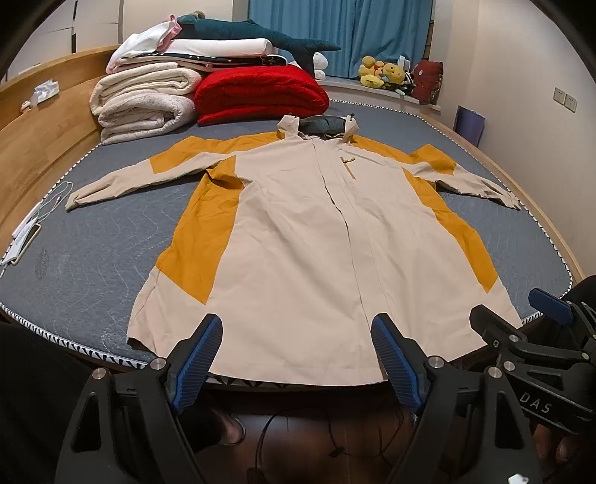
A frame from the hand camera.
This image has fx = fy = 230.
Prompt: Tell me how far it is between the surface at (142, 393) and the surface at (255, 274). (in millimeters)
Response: 248 mm

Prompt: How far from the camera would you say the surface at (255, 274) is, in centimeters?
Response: 29.9 cm

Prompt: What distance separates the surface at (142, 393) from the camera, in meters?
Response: 0.052 m

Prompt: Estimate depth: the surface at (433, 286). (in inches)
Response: 11.8 in

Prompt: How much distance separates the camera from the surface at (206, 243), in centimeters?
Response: 33.1 cm

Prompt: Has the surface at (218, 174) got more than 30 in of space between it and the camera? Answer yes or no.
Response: no

